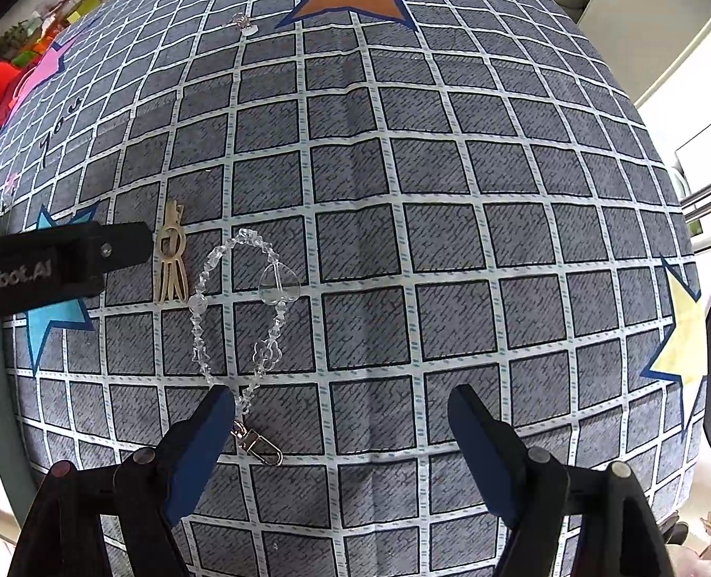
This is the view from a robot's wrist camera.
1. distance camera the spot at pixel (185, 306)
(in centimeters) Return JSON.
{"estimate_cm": 14.7}
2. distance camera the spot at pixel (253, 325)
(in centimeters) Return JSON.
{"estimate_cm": 14.5}
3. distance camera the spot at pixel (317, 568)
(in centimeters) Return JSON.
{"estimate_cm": 11.9}
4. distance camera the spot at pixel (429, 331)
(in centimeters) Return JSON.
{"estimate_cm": 14.3}
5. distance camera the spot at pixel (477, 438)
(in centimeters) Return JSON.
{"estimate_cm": 8.5}
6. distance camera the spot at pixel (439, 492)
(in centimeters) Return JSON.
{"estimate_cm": 12.9}
